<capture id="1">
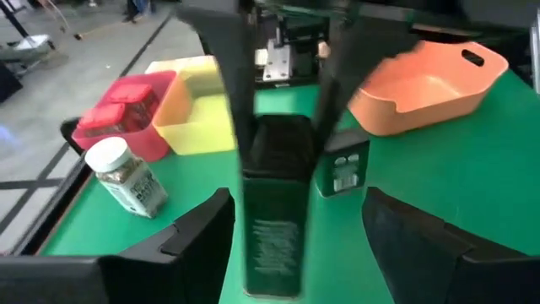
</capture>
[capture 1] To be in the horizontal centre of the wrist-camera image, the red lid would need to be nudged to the right.
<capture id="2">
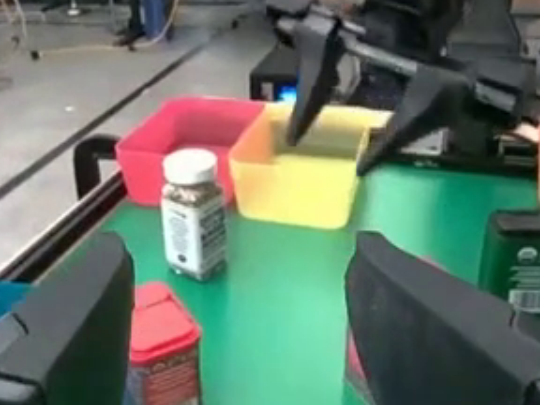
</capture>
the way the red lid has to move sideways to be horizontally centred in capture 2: right.
